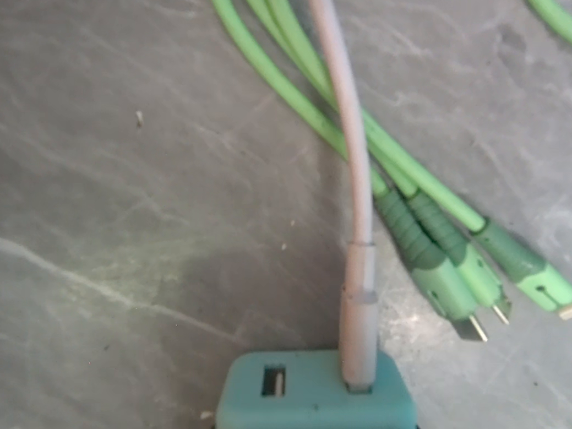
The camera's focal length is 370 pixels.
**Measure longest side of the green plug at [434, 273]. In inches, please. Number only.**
1.7

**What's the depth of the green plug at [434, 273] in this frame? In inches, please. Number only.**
3.3

